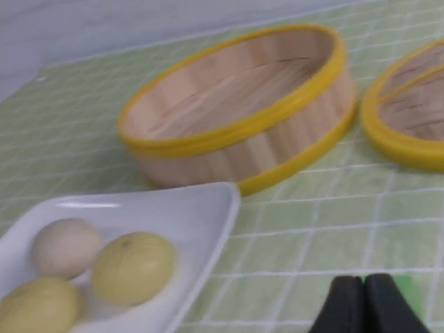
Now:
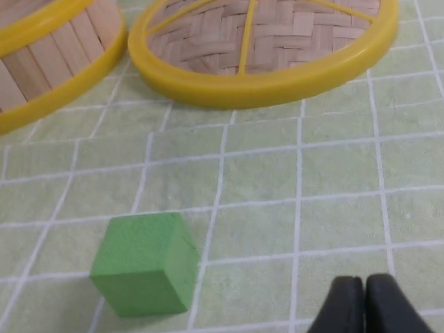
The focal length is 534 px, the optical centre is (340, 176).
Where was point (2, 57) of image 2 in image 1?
[265, 130]
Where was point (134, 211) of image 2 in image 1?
[363, 267]
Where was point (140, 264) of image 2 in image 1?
hidden
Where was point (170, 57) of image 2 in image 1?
[396, 125]
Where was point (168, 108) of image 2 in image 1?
[393, 171]
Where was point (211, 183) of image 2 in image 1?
[433, 245]
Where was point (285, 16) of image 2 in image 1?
out of view
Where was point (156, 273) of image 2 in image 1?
out of view
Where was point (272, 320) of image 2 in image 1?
out of view
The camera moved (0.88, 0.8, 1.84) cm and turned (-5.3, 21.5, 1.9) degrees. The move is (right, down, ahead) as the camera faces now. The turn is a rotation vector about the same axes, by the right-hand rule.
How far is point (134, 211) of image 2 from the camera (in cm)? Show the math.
In image 1: (363, 267)
Lens distortion: small
Corrected for the turn = (363, 267) rotated by (5.3, -21.5, -1.9) degrees = (159, 222)
Shift in x = 159 - 134 = 25 px
Pixels from centre = 159 - 340 = -181 px
Depth = (focal length * move right - pixels from centre * move ahead) / shift = (534 * 0.88 - (-181) * 1.84) / 25 = (469.92 - (-333.04)) / 25 = 802.96 / 25 = 32.1 cm
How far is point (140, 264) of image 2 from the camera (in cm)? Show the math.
In image 1: hidden, so can't triangulate
Estimated depth: about 24.1 cm
